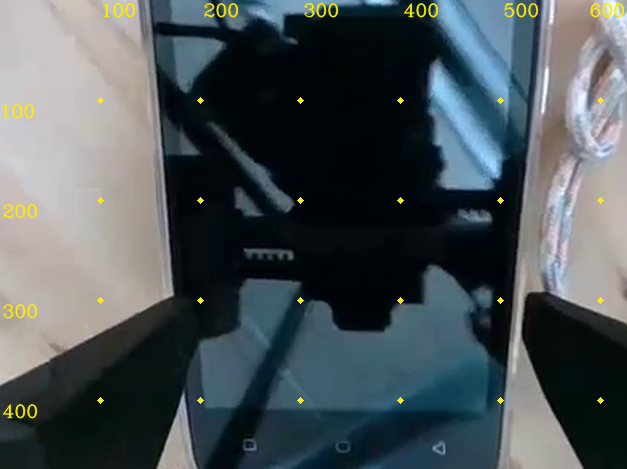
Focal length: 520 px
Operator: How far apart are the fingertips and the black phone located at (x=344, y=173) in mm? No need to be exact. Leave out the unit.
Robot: 31
